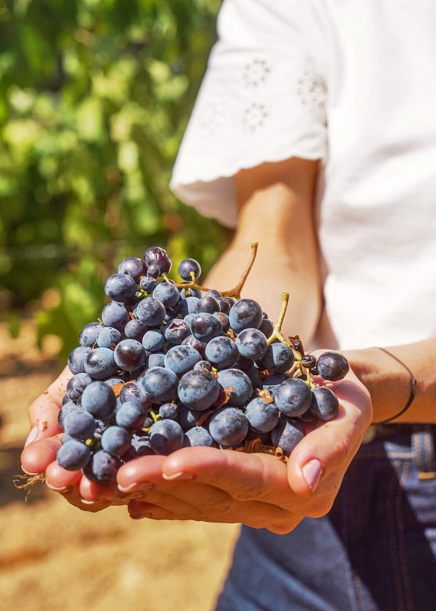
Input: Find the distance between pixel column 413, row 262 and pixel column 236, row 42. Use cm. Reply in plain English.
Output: Measured point to point, pixel column 413, row 262 and pixel column 236, row 42 are 22.5 centimetres apart.
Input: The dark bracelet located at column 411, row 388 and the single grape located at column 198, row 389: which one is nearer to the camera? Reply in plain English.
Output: Between the single grape located at column 198, row 389 and the dark bracelet located at column 411, row 388, the nearer to the camera turns out to be the single grape.
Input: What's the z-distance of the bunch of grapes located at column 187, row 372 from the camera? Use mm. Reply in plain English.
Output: The bunch of grapes located at column 187, row 372 has a depth from the camera of 456 millimetres.
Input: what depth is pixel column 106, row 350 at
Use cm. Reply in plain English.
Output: Looking through the camera, pixel column 106, row 350 is about 47.4 centimetres away.
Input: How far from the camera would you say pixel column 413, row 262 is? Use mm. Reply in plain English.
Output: From where the picture was taken, pixel column 413, row 262 is about 624 millimetres away.
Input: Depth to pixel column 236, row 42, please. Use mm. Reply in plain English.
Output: Pixel column 236, row 42 sits 688 millimetres from the camera.
